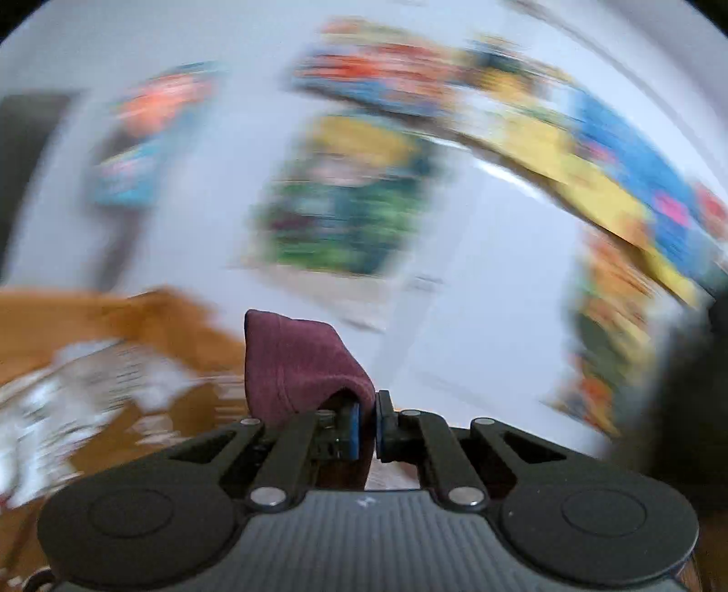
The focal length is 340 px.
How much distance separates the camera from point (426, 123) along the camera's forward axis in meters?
0.540

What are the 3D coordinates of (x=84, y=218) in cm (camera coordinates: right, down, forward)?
(-61.2, -20.9, 51.4)

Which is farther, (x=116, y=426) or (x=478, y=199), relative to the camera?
(x=478, y=199)

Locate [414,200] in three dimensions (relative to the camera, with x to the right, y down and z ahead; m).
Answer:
(0.080, -0.195, 0.544)

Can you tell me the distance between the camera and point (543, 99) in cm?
54.3

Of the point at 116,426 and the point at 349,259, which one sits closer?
the point at 116,426

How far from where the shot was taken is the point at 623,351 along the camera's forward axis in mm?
559

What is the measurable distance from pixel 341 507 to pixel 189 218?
23.82 inches

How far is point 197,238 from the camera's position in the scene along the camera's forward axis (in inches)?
20.82

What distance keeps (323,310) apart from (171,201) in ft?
1.181

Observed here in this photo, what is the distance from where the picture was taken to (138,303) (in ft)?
1.269

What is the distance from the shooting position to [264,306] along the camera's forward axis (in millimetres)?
532

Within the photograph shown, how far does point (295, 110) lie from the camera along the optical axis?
0.535 meters

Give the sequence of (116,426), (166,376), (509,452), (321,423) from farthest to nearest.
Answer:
(166,376)
(116,426)
(321,423)
(509,452)

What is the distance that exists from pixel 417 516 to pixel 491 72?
776 millimetres

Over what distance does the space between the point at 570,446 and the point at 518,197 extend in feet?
1.652

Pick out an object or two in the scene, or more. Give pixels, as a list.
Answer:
- maroon garment [300, 359]

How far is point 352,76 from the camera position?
53.4 cm
